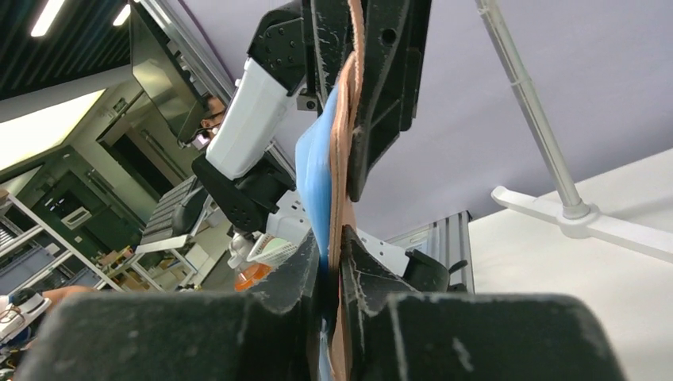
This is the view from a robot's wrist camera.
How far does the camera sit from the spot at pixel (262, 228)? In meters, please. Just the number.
0.464

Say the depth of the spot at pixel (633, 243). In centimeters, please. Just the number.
43.9

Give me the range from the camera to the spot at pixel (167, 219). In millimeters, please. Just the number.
713

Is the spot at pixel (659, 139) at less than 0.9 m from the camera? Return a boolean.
True

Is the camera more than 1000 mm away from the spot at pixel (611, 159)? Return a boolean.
False

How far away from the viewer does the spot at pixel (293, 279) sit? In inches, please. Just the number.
3.4

